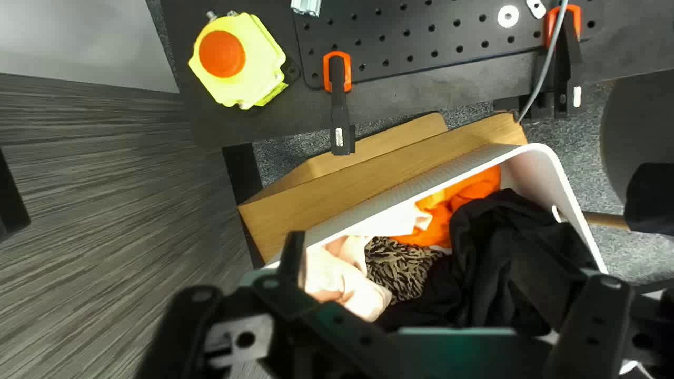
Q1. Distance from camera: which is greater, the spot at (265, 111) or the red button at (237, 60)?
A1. spot at (265, 111)

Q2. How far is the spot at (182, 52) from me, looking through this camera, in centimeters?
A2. 41.9

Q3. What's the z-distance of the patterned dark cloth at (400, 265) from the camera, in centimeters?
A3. 54.9

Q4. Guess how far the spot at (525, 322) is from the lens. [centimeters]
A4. 54.8

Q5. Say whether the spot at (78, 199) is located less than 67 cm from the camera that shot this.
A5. yes

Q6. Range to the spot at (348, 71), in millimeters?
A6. 399

